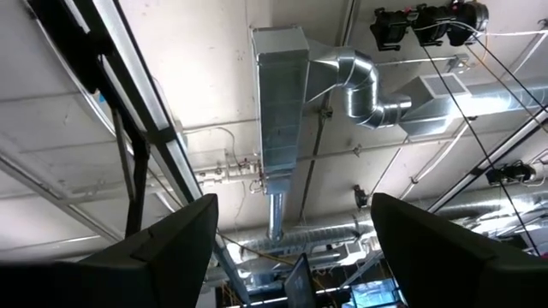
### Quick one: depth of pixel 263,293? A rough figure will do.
The depth is 5.5 meters.

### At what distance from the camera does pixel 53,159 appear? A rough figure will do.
Looks like 2.3 meters.

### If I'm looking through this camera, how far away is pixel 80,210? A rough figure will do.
2.9 meters, roughly.

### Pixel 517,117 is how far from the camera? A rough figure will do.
It's roughly 2.8 meters from the lens.

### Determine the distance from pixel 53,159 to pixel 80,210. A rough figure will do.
Straight line: 0.8 meters.

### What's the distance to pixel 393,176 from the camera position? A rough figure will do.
It's roughly 3.5 meters from the lens.

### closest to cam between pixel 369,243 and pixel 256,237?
I'd say pixel 256,237.

